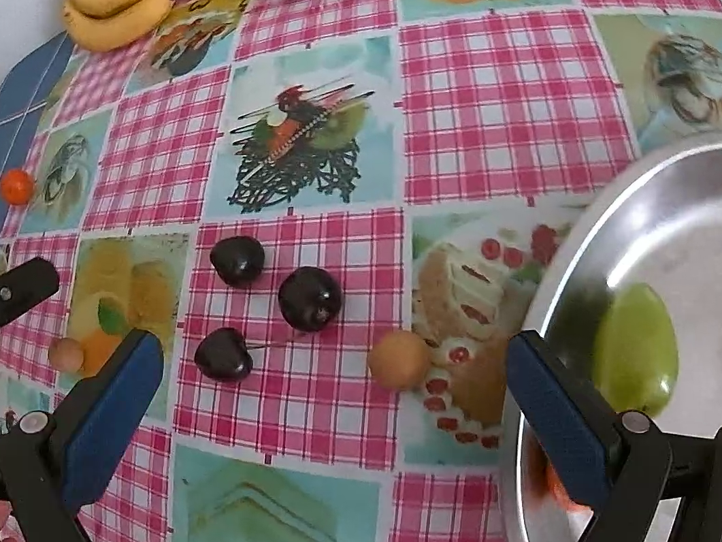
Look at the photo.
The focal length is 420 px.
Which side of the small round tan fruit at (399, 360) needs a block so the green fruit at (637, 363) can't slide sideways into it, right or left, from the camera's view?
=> Right.
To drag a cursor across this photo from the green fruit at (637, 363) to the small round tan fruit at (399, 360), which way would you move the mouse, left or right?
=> Left.
